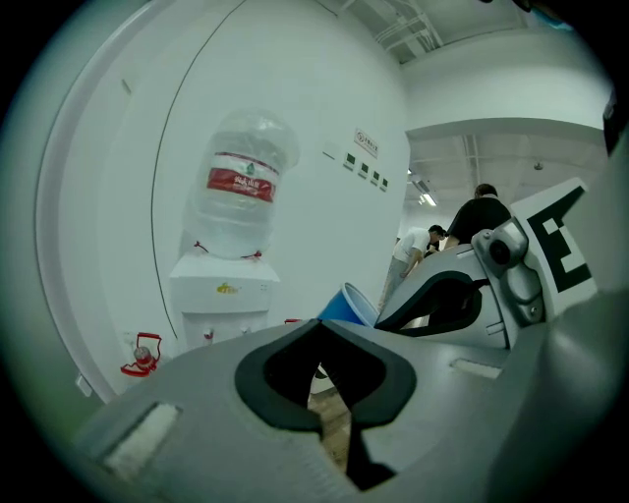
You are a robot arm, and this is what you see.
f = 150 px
1. Distance from camera to the point at (x=355, y=277): does it exceed 83 centimeters? Return a boolean.
true
2. Give me the depth of the point at (x=230, y=162).
about 30.7 centimeters
3. the point at (x=195, y=269) or the point at (x=321, y=120) nearer to camera
the point at (x=195, y=269)
4. From the camera's viewpoint, is the point at (x=440, y=166) closer in than the point at (x=390, y=122)? Return a boolean.
false
5. In this picture, how far from the camera is the point at (x=406, y=223)?
about 501.9 centimeters
